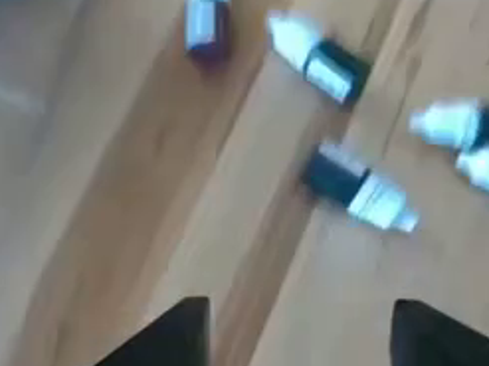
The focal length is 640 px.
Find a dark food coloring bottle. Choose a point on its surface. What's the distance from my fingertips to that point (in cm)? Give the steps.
Where the fingertips would meet: at (311, 334), depth ≈ 11.0 cm
Dark food coloring bottle: at (337, 177), depth ≈ 25.2 cm
Ahead = object depth − fingertip depth = 25.2 − 11.0 = 14.2 cm
Right of the fingertips ≈ 2.3 cm
Down from the fingertips ≈ -3.7 cm
Total distance = √(ahead² + right² + down²) = √(14.2² + 2.3² + (-3.7)²) = 14.9 cm
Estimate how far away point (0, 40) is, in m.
0.28
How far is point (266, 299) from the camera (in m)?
0.25
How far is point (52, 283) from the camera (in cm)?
25.1
